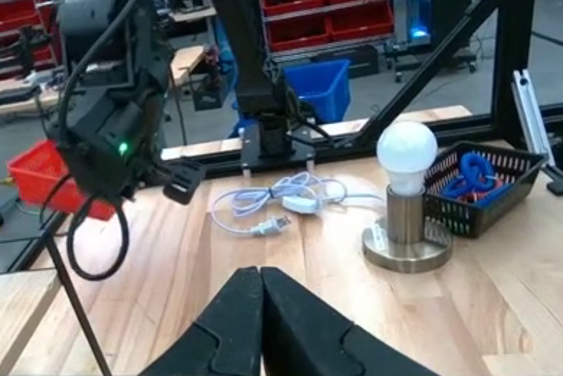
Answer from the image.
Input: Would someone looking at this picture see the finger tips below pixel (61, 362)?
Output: no
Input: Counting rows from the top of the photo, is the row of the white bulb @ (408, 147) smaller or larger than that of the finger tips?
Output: smaller
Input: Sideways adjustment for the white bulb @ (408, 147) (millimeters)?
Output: 180mm to the right
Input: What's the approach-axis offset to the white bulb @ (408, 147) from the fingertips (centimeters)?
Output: 36.8cm
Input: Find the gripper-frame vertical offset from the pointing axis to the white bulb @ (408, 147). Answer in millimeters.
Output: 45mm down
